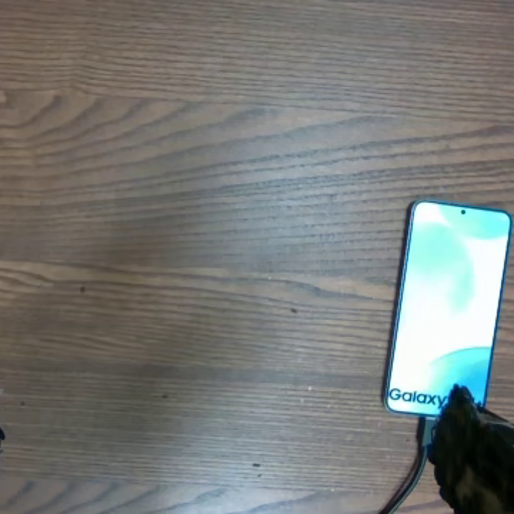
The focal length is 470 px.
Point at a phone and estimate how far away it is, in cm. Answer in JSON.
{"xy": [459, 234], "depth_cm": 33.8}
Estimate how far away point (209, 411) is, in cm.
34.8
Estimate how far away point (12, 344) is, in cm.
34.2
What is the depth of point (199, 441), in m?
0.35
